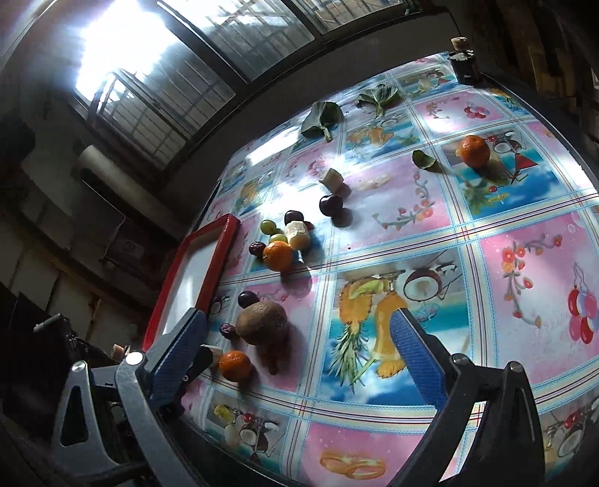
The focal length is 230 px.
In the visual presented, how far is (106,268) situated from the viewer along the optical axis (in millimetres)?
1544

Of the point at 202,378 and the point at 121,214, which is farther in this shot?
the point at 121,214

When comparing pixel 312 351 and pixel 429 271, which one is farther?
pixel 312 351

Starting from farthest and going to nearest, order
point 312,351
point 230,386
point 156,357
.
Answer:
point 230,386, point 312,351, point 156,357

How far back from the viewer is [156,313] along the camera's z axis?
42.8cm

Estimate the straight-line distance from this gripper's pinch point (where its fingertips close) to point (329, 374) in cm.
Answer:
8.9

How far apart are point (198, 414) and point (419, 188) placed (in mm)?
387

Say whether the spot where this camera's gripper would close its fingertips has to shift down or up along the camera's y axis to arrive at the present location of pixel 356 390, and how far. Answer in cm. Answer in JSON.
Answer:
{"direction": "down", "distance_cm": 7.6}

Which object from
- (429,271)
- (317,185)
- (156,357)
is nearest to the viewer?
(156,357)

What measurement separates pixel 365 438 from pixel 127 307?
2.275m

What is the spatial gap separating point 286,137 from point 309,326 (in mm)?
508

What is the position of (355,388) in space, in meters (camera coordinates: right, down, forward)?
(0.046, 0.111, 0.153)

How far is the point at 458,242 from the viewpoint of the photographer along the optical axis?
165 millimetres

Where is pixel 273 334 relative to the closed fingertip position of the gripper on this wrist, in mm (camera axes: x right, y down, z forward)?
(-24, 47, 78)

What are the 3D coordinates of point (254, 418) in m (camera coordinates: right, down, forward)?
(-0.043, 0.172, 0.182)

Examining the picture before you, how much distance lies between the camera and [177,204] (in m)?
2.007

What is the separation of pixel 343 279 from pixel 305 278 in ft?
0.161

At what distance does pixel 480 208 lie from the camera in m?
0.163

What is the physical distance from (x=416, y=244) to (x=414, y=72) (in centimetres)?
45.3

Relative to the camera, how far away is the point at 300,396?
175 millimetres

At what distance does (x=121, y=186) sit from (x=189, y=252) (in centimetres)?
173.5

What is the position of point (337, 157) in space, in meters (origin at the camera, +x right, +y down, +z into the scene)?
(0.067, -0.147, 0.358)

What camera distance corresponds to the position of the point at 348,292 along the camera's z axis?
213mm

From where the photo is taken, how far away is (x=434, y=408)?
10.7 centimetres

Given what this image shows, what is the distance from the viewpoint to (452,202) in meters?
0.187

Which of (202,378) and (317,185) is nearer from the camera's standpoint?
(202,378)

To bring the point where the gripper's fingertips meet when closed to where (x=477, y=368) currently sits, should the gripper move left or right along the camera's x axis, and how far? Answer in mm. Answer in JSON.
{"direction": "right", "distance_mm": 62}
